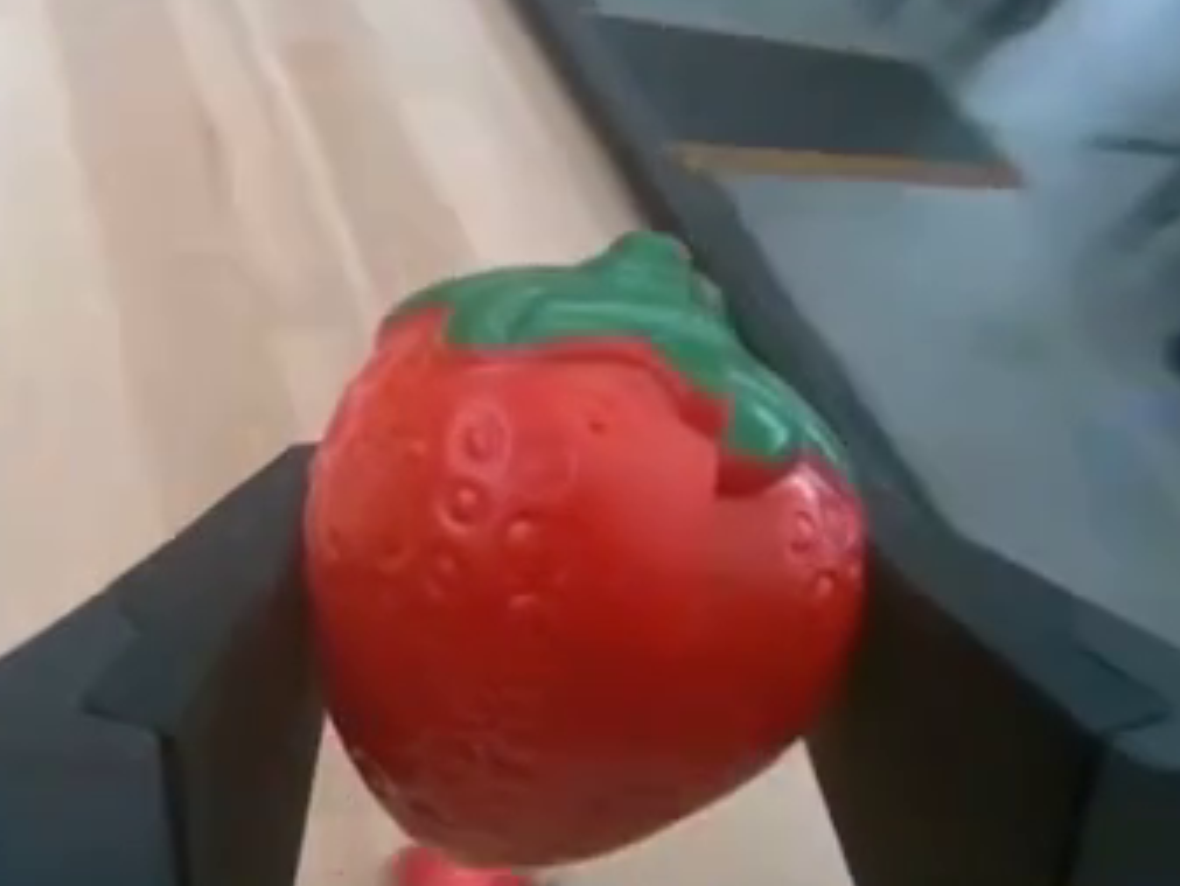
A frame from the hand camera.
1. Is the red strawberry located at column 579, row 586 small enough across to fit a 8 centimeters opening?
yep
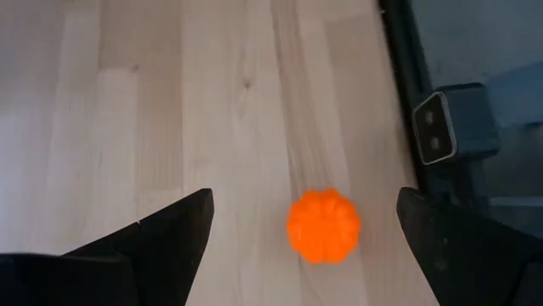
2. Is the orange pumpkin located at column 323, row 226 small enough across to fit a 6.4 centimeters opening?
yep
